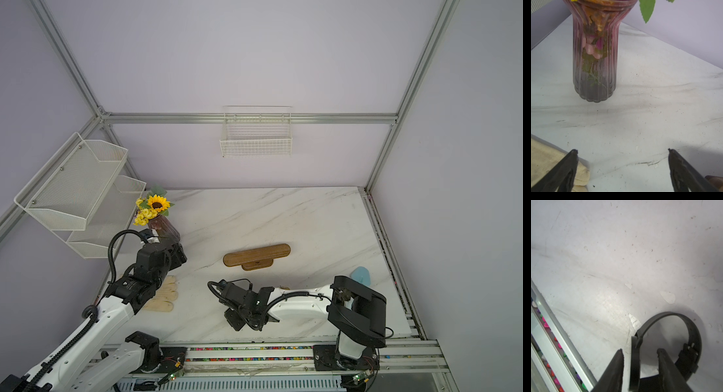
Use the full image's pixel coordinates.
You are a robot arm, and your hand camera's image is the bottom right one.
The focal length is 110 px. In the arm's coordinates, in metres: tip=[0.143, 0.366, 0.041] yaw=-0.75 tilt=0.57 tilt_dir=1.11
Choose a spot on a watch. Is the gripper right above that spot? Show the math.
Watch: pixel (695, 333)
Going straight down, the gripper lands at: (640, 355)
Offset right in the picture ≈ 0.051 m
Offset up in the picture ≈ 0.015 m
Picture right, in the arm's axes = (cos(yaw), sin(yaw)) = (cos(-0.75), sin(-0.75)) = (0.732, -0.682)
Picture up, in the arm's axes = (-sin(yaw), cos(yaw)) = (0.682, 0.732)
Move = offset right * picture right + offset up * picture up = 0.051 * (0.732, -0.682) + 0.015 * (0.682, 0.732) = (0.048, -0.024) m
Target = tip + move = (0.143, 0.366) + (0.048, -0.024) = (0.191, 0.342) m
Length of the move = sqrt(0.048^2 + (-0.024)^2) = 0.054 m
Lined up (within 0.02 m)? 0.054 >= 0.02, so no
